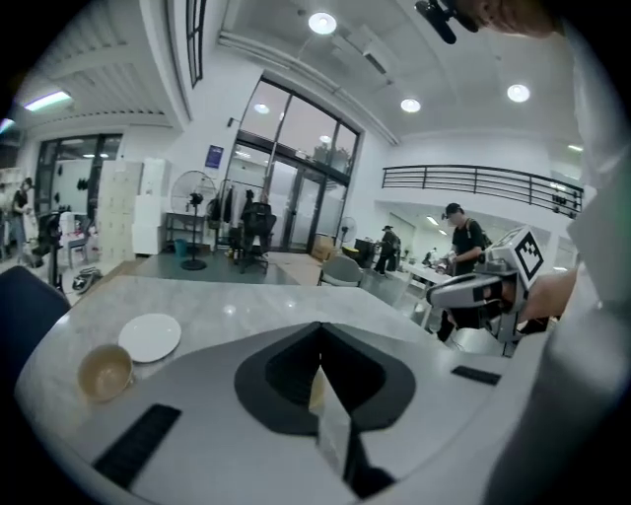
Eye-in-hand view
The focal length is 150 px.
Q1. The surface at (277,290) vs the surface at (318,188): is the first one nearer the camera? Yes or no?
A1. Yes.

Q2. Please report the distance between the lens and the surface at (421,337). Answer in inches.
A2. 17.5 inches.

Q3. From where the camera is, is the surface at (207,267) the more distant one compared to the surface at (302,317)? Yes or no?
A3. Yes.

